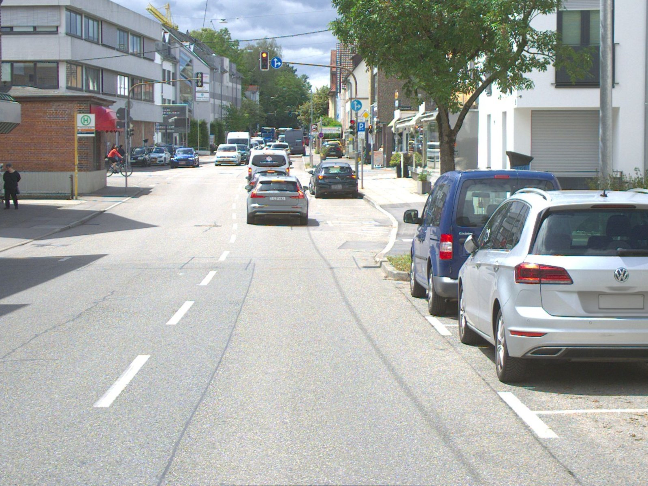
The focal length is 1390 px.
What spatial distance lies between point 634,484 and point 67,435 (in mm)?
3587

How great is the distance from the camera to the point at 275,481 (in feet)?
25.1

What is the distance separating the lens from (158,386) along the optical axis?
437 inches

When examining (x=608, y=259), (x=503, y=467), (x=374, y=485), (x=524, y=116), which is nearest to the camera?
(x=374, y=485)

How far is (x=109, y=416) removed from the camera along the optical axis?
9677 mm

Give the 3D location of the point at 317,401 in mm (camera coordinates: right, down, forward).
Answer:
(-47, 1204, 10618)

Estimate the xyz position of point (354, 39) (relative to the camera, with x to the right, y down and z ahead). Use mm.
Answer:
(521, -3506, 24069)

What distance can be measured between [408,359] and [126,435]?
15.5ft

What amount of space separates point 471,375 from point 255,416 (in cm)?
286

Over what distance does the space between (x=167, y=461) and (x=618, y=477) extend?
262cm

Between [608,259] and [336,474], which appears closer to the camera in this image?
[336,474]

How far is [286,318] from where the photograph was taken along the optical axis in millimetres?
16613

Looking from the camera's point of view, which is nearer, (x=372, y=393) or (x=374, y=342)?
(x=372, y=393)

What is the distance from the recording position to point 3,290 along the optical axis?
2075 cm

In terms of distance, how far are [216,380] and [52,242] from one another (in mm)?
23603

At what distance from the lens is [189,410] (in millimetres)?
10086

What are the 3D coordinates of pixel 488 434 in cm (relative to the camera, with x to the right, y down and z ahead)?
(109, 126, 923)

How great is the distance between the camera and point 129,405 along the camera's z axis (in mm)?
10189

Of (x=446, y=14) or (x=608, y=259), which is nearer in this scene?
(x=608, y=259)

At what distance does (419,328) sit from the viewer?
1573 centimetres

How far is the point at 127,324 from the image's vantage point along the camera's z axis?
51.4 feet

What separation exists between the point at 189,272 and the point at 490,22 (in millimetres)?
6796

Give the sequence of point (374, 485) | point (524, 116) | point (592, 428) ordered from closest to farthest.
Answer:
point (374, 485), point (592, 428), point (524, 116)
